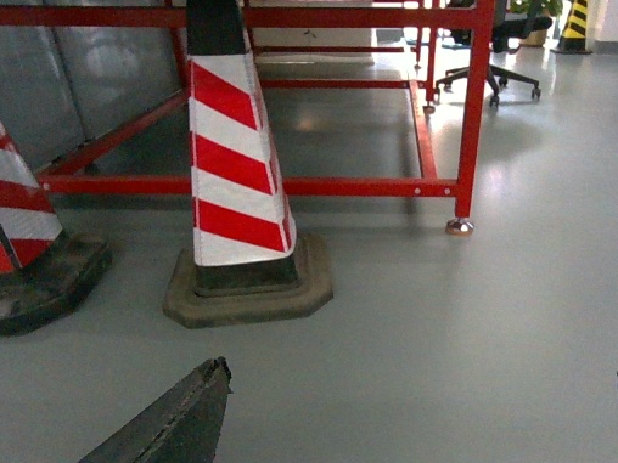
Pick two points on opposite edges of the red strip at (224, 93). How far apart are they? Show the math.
Real size ≈ 5.5 cm
Edges: (215, 110), (230, 84)
Size in pixels = √((230 - 215)² + (110 - 84)²) = 30 px
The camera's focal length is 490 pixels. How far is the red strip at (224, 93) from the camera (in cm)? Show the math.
Depth = focal length × real size / size in pixels = 490 × 5.5 / 30 = 89.8 cm
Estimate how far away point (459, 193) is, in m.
1.357
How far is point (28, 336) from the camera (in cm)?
100.4
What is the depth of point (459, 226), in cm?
141.0
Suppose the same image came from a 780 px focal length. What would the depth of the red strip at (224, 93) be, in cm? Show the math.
Depth = focal length × real size / size in pixels = 780 × 5.5 / 30 = 143.0 cm
